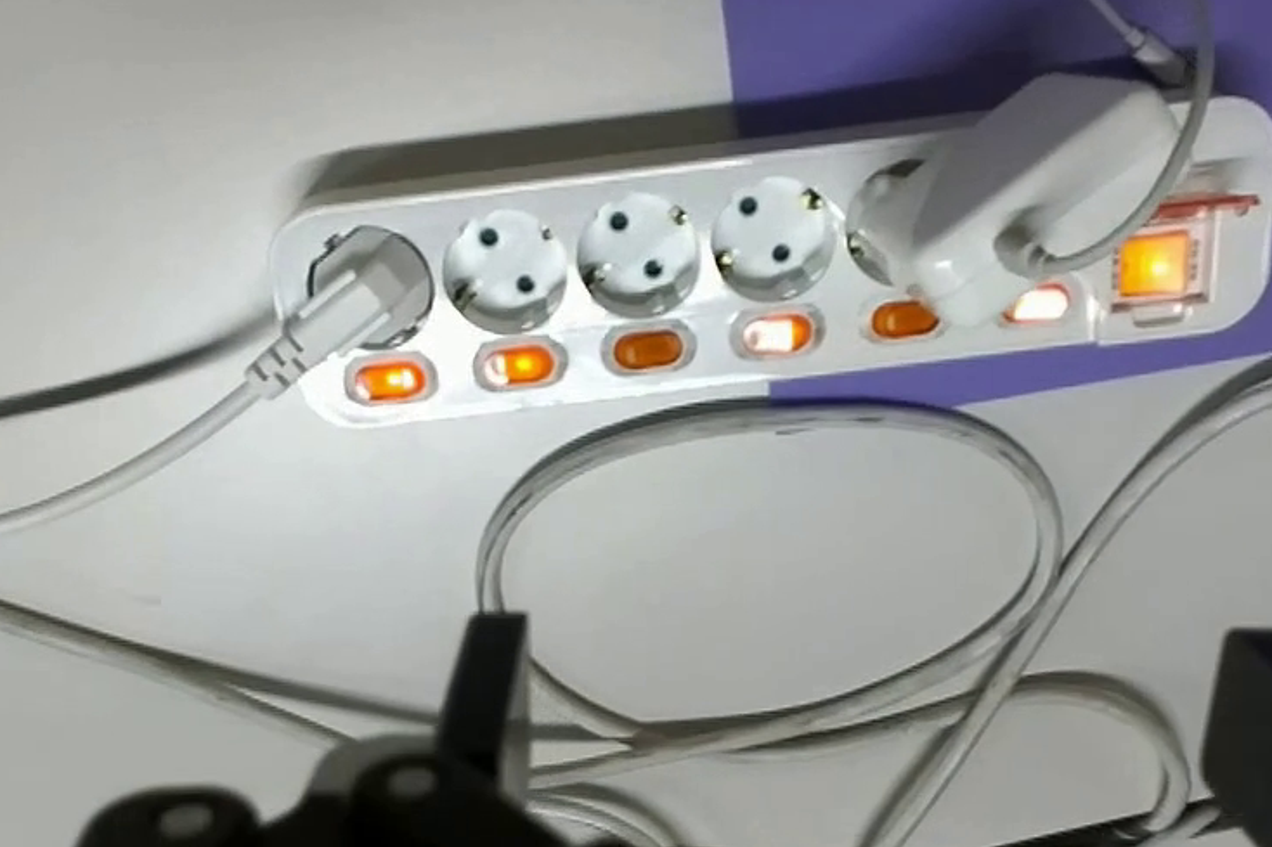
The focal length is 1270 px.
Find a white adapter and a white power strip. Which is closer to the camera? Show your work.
White adapter: pixel (1014, 191), depth ~ 31.7 cm
White power strip: pixel (668, 272), depth ~ 41.3 cm
Comparison: 31.7 < 41.3
Answer: white adapter
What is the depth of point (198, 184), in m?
0.41
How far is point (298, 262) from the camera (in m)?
0.39
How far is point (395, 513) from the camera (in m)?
0.47
